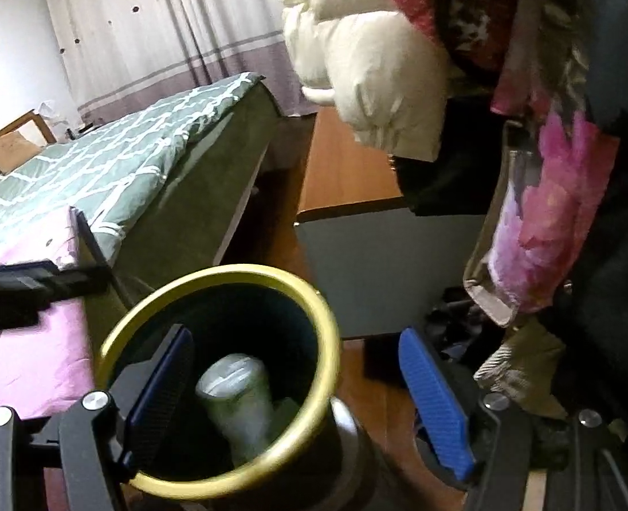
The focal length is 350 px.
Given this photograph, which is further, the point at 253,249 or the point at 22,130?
the point at 22,130

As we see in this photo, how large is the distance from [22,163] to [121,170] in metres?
1.823

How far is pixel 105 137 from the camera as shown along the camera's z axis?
1.918 metres

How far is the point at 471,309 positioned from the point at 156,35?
3.233 metres

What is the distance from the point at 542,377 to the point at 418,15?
350mm

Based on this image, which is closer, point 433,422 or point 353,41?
point 433,422

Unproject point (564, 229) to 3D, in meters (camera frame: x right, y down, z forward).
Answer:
(0.154, -0.014, 0.175)

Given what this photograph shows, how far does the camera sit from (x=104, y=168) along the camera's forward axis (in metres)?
1.287

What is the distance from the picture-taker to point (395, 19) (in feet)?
0.702

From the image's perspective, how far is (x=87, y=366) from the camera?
248 millimetres

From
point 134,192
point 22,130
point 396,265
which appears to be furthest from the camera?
point 22,130

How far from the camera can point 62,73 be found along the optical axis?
256.0 centimetres

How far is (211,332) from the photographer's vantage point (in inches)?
14.87

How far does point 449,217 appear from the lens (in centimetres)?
61.1

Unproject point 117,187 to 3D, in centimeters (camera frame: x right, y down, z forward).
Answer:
(-61.9, -21.1, 97.4)

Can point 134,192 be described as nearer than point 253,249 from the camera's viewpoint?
Yes

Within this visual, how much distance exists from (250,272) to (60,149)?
9.102 feet

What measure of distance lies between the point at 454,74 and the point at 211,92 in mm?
1936

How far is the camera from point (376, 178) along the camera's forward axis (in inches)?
26.44

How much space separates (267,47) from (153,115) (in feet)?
4.094

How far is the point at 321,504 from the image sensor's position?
1.300 feet

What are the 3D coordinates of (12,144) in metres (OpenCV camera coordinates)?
(-2.409, -0.866, 1.934)

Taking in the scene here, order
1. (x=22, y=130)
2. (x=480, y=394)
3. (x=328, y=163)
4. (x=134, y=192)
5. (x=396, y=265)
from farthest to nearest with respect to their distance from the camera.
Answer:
(x=22, y=130) > (x=134, y=192) > (x=328, y=163) > (x=396, y=265) > (x=480, y=394)
